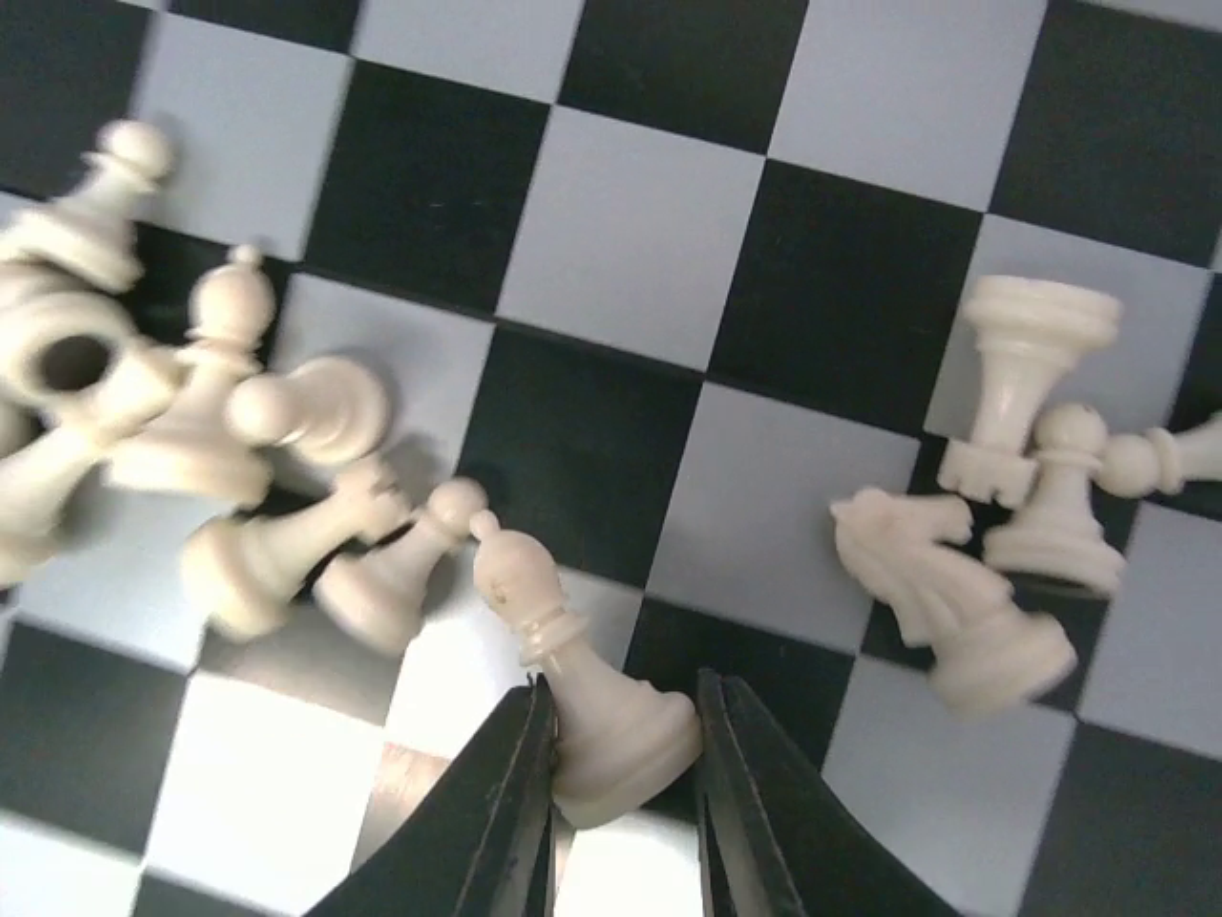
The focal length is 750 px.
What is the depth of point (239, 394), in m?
0.089
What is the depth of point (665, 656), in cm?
10.8
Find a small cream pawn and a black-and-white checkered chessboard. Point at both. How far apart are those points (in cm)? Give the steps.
Small cream pawn: at (371, 593), depth: about 9.8 cm
Black-and-white checkered chessboard: at (652, 247), depth: about 10.7 cm
Difference across the image: about 6.1 cm
Depth difference = 10.7 - 9.8 = 0.9 cm
Distance = sqrt(difference across the image^2 + depth difference^2) = sqrt(6.1^2 + 0.9^2) = 6.2 cm
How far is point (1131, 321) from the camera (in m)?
0.102
